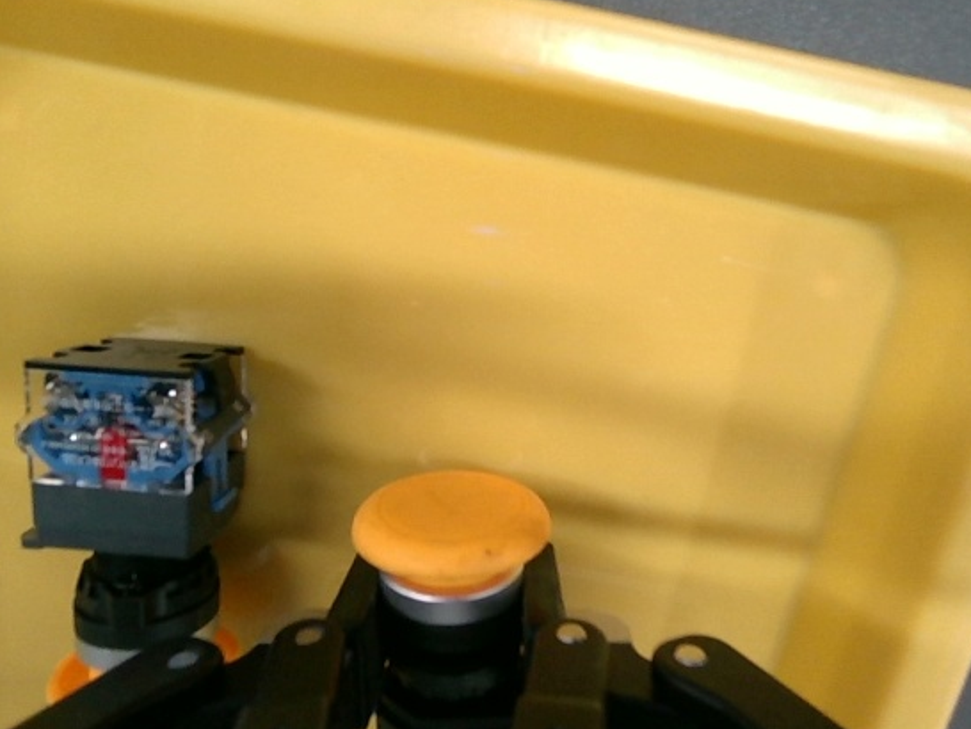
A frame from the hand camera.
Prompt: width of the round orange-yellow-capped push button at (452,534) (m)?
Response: 0.038 metres

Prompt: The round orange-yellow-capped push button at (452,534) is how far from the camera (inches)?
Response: 5.0 inches

